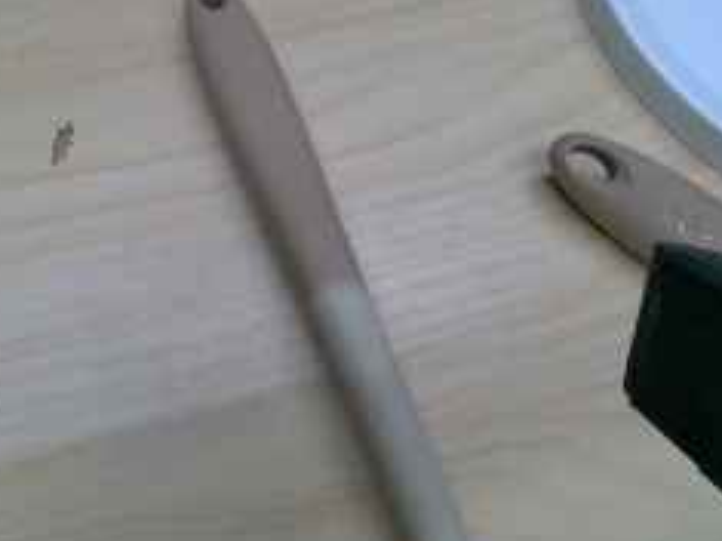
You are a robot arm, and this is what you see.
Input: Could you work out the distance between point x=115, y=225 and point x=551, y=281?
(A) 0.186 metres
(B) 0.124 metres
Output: B
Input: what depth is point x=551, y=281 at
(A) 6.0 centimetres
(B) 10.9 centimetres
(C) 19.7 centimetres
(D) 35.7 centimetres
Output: C
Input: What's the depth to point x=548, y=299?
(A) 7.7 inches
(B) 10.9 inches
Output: A
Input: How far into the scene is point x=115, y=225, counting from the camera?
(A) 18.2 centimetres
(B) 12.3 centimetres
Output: A
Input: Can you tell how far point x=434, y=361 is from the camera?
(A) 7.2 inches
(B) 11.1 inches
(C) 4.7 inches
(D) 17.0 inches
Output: A
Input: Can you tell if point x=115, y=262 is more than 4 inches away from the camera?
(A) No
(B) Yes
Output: B
